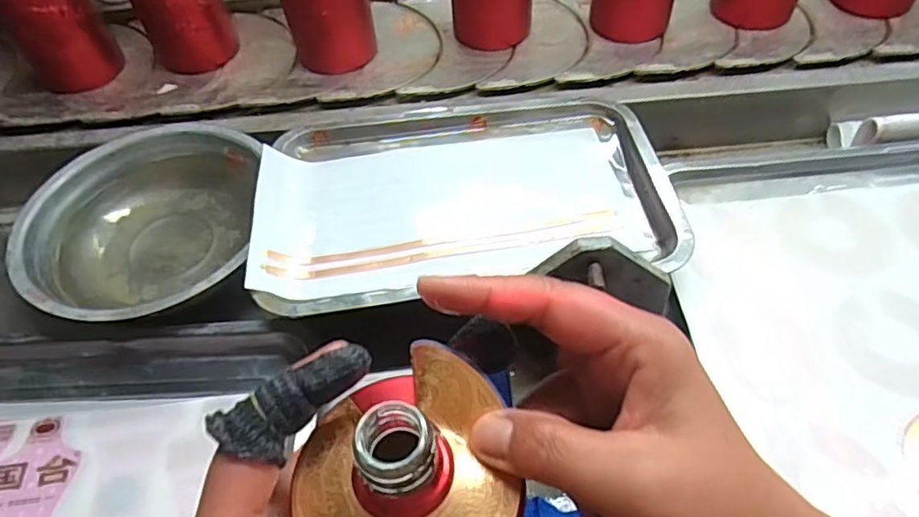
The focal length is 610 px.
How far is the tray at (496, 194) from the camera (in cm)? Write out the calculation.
Opposite edges: (249, 239), (684, 211)
Physical size: about 33.8 cm
Size in the image = sqrt((684 - 249)^2 + (239 - 211)^2) = 436 px
Distance from the camera = focal length * physical size / size in the image = 610 * 33.8 / 436 = 47.3 cm
